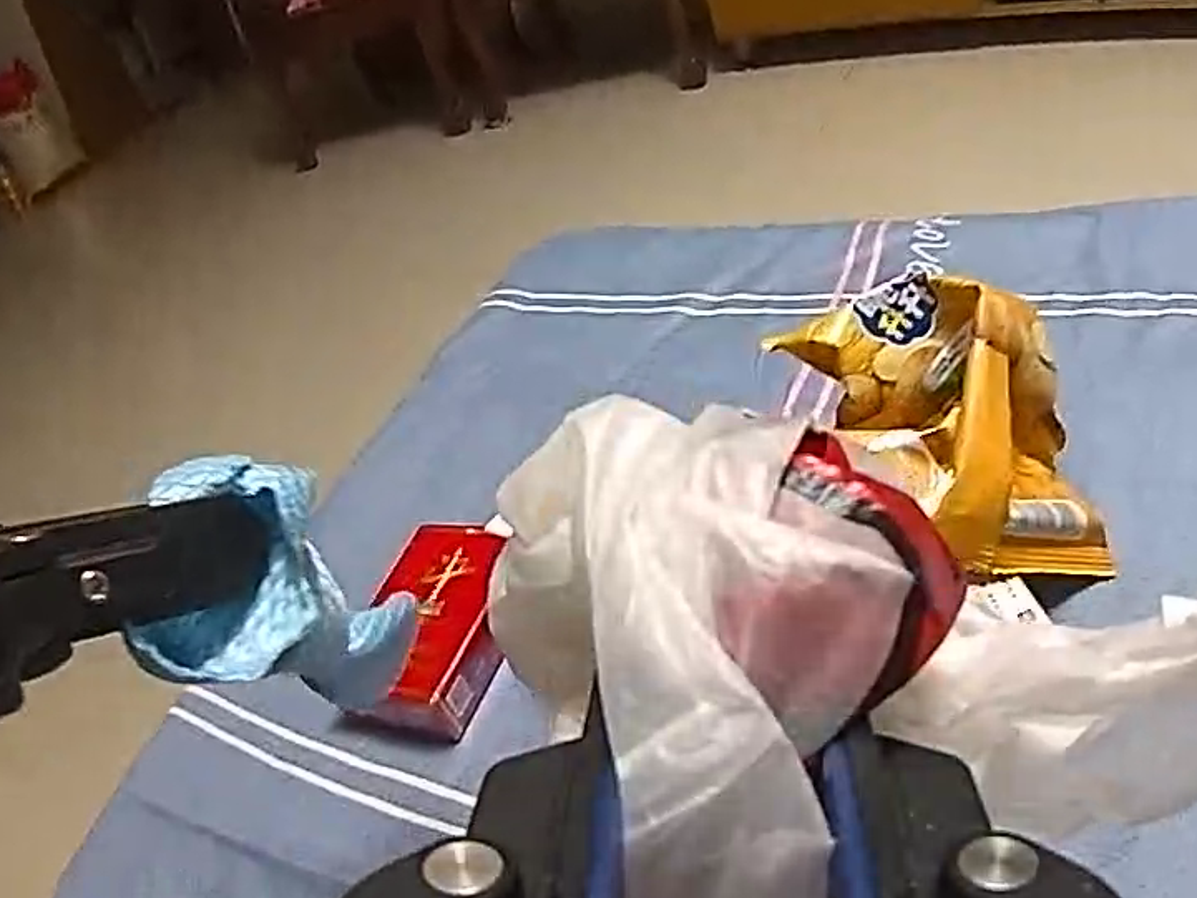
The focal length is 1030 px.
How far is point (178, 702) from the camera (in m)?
0.39
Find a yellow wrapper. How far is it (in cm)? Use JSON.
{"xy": [945, 374], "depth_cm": 35.3}
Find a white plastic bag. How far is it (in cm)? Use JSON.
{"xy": [649, 545], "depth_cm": 10.9}
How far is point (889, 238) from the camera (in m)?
0.57
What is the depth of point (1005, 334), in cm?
34.9
